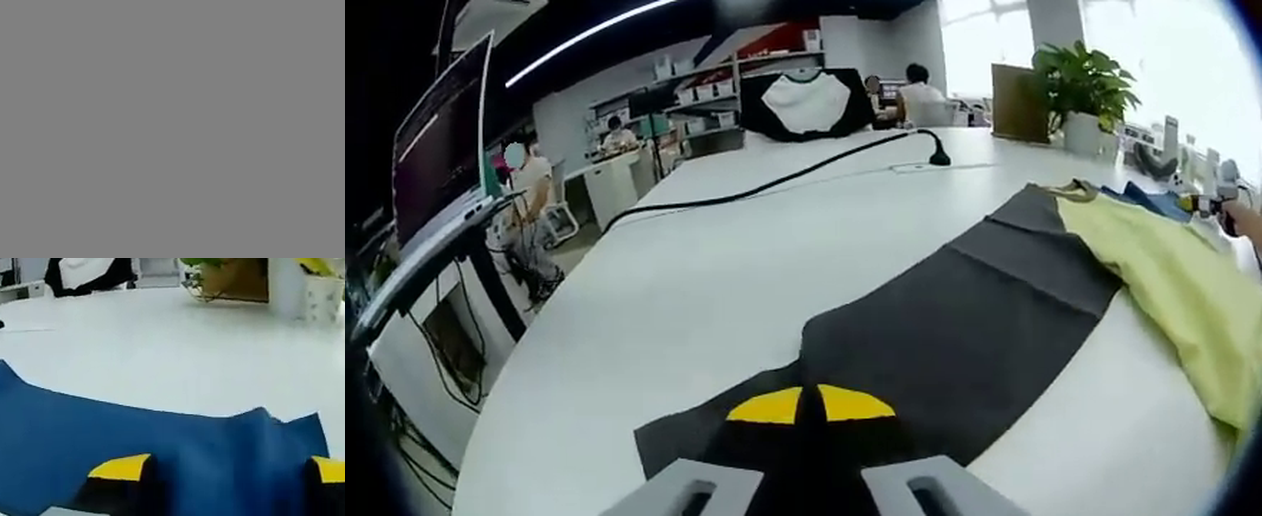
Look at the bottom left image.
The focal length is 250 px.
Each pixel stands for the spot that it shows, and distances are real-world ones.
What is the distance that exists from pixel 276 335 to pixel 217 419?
8.60 inches

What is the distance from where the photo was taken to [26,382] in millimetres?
226

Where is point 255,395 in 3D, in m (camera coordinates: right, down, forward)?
(0.065, 0.008, 0.190)

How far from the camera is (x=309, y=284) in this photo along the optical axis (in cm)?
33.0

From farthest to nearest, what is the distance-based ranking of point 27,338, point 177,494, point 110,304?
point 110,304 → point 27,338 → point 177,494

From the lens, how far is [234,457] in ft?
0.425

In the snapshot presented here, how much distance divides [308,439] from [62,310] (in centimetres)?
67.3

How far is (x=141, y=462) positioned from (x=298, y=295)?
1.321 ft

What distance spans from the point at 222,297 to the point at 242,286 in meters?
0.065

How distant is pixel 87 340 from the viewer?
35.1 centimetres

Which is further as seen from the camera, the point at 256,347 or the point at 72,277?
the point at 72,277

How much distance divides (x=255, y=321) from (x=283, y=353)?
16.0 centimetres

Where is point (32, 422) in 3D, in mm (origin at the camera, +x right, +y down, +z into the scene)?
(-108, 30, 169)

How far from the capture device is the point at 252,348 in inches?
11.18

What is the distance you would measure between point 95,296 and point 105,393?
739 mm

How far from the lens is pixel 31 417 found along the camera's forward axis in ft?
0.568

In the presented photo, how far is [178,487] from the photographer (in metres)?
0.117

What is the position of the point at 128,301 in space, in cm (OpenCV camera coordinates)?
(-13.2, -23.8, 67.9)

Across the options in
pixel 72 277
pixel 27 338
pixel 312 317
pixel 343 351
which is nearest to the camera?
pixel 343 351

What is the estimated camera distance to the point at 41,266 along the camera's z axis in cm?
537.0

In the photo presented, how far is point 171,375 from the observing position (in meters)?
0.235

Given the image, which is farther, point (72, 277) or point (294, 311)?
point (72, 277)

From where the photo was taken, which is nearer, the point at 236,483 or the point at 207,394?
the point at 236,483
